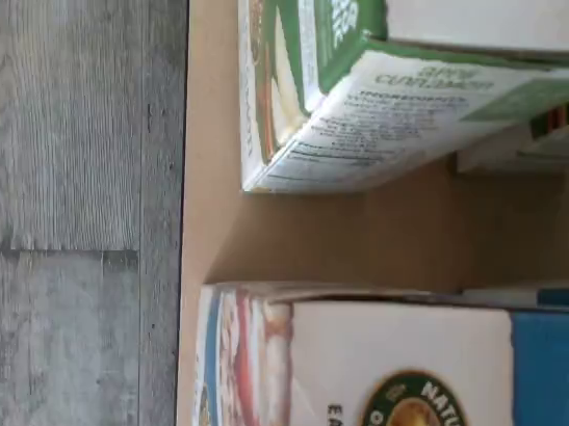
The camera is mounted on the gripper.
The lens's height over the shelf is 31.5 centimetres.
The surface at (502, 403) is 20.0 centimetres above the shelf.
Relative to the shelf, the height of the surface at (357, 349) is 20.3 centimetres.
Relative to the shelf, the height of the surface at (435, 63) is 19.6 centimetres.
